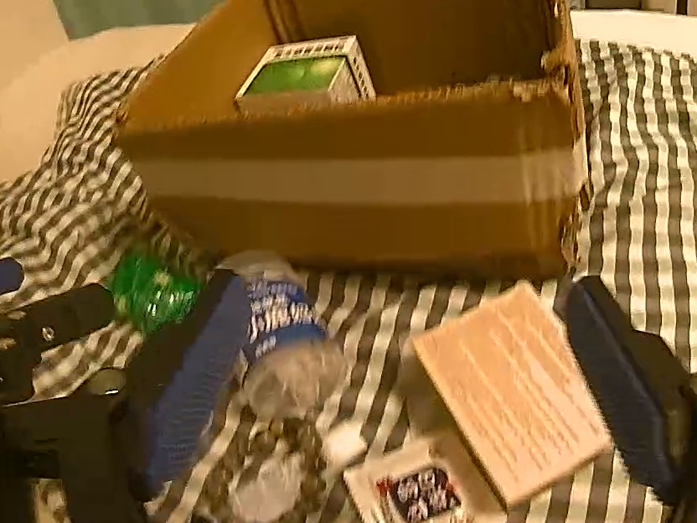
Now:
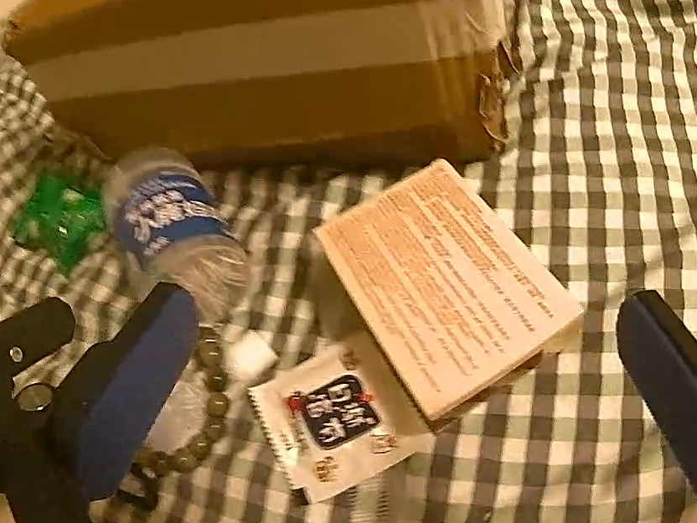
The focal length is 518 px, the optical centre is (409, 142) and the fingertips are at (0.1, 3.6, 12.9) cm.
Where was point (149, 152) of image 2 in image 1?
[253, 254]
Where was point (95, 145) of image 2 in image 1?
[188, 233]
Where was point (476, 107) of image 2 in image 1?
[558, 239]
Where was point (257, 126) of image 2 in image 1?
[354, 240]
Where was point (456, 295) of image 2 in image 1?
[535, 402]
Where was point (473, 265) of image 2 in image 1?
[550, 378]
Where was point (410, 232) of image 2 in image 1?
[497, 348]
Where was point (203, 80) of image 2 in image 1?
[312, 200]
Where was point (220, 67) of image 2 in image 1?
[330, 192]
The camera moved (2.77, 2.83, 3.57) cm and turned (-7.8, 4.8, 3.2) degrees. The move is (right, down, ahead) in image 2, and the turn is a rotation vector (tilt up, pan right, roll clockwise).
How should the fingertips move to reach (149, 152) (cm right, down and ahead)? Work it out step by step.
Same point in image 1: (253, 254)
Lens distortion: too large to triangulate
Depth: about 26.4 cm
Right of the camera: about -14.5 cm
Down from the camera: about 0.6 cm
From the fingertips = (right, down, depth) - fingertips = (-14.5, 0.6, 26.4) - (0.1, 3.6, 12.9) = (-14.6, -3.0, 13.5) cm
Between the fingers? no
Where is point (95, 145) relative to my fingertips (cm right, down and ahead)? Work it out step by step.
Same point in image 1: (188, 233)
Lens distortion: too large to triangulate
Depth: about 28.4 cm
Right of the camera: about -19.8 cm
Down from the camera: about 0.2 cm
From the fingertips = (right, down, depth) - fingertips = (-19.8, 0.2, 28.4) - (0.1, 3.6, 12.9) = (-19.9, -3.4, 15.5) cm
Between the fingers? no
